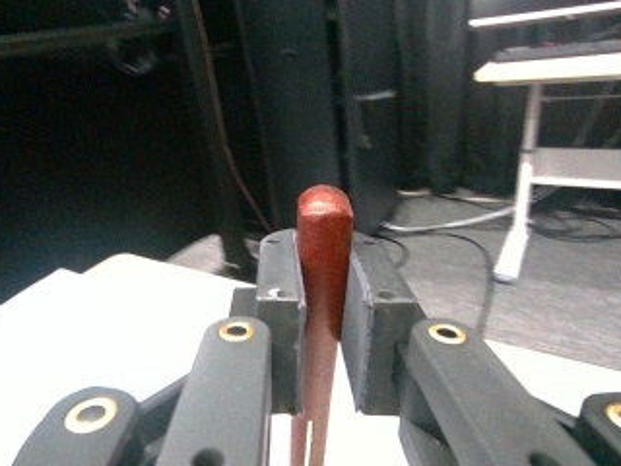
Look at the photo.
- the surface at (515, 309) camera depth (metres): 1.513
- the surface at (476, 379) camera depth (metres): 0.061
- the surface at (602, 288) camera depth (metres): 1.570
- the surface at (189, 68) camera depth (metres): 1.372
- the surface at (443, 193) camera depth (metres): 2.275
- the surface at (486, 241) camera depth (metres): 1.914
